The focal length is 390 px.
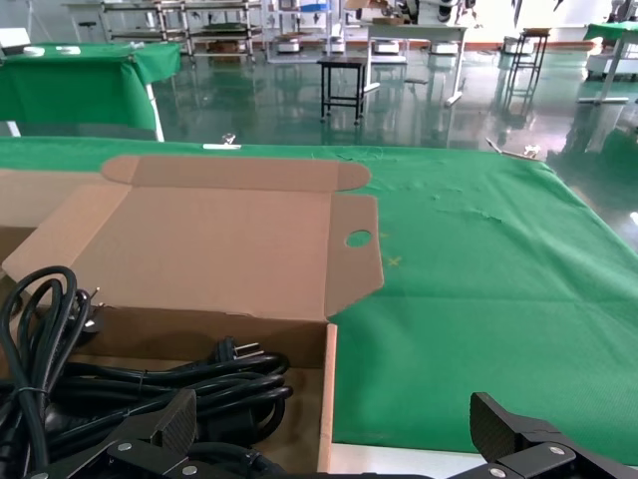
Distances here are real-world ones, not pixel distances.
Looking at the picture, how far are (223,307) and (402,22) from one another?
3.177 metres

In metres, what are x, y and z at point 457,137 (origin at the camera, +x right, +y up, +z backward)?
(0.933, 0.713, -2.667)

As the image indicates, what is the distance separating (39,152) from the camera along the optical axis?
28.89 inches

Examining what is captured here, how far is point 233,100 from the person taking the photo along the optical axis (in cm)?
357.0

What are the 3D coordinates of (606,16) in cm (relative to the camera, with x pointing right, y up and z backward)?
(301.3, 236.9, -407.7)

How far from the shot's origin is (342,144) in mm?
2605

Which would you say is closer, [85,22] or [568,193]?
[568,193]

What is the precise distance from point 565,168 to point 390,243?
7.445 feet

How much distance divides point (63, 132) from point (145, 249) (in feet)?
10.034

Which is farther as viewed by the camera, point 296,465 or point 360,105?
point 360,105

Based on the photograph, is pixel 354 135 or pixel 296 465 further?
pixel 354 135

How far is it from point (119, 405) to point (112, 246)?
0.159 m

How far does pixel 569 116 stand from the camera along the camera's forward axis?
9.777 feet

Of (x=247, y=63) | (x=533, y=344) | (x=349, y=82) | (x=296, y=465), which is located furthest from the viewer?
(x=247, y=63)

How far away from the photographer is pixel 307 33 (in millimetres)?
4645

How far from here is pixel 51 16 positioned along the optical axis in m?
5.326

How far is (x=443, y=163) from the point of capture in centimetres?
65.9

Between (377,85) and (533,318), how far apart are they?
3.590 metres

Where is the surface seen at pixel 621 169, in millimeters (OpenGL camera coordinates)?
(1729, 415, -2220)

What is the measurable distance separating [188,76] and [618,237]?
15.715 feet

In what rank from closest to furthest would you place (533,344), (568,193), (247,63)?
(533,344) < (568,193) < (247,63)

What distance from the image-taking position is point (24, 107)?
6.183 ft

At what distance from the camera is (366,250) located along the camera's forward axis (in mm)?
337
